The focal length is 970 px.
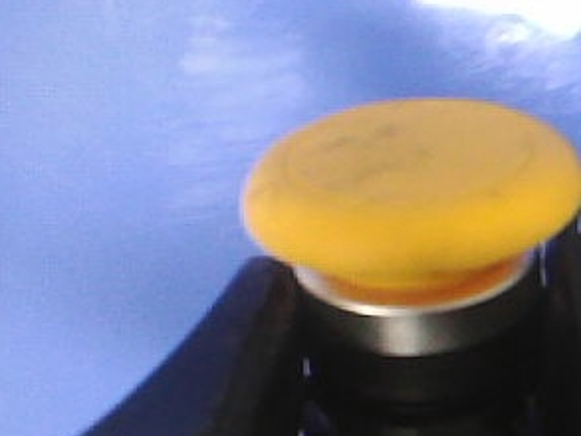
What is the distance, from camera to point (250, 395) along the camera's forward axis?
0.095 metres

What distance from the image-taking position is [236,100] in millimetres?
194

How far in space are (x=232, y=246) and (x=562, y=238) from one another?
3.89 inches

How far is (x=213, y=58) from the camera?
192 millimetres

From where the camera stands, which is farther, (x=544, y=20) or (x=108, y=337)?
(x=108, y=337)

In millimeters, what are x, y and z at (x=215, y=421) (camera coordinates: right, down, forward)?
(-6, 17, 86)

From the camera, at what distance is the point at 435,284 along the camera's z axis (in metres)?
0.108

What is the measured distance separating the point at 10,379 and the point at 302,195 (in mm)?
124

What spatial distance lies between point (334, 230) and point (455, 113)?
0.030 metres

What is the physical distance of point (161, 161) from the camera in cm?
19.9

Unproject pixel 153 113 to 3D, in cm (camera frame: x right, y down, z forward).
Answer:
(-2.7, -2.1, 19.6)

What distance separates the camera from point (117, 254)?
0.206 m

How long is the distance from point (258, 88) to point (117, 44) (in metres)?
0.028

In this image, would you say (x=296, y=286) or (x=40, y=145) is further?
(x=40, y=145)

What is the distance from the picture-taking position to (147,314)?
210 mm

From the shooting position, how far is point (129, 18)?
0.191 meters

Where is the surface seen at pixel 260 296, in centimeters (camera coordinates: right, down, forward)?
(-0.3, 0.9, 11.4)

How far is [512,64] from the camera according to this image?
18.7 centimetres

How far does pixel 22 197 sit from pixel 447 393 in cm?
11.8

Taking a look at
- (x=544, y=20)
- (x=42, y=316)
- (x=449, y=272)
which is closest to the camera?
(x=449, y=272)

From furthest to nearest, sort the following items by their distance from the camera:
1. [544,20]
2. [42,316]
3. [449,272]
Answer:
[42,316] → [544,20] → [449,272]

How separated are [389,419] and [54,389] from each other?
4.71 inches

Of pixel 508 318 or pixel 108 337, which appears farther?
pixel 108 337
